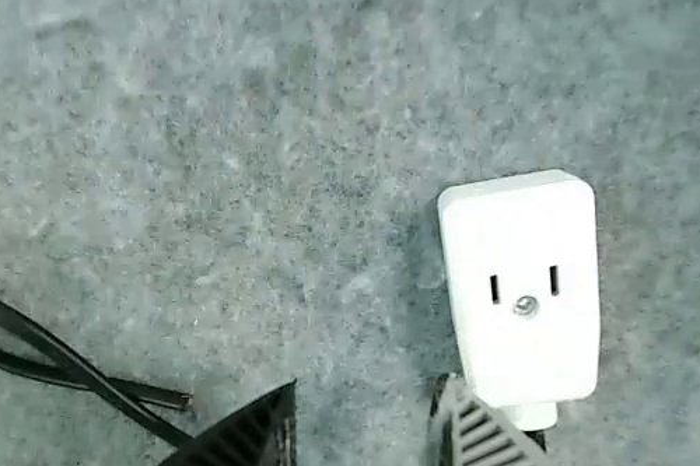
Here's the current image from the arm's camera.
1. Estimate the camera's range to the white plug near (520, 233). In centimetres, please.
I'd estimate 12.6 cm.
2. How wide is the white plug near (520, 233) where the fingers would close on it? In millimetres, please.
29 mm, roughly.
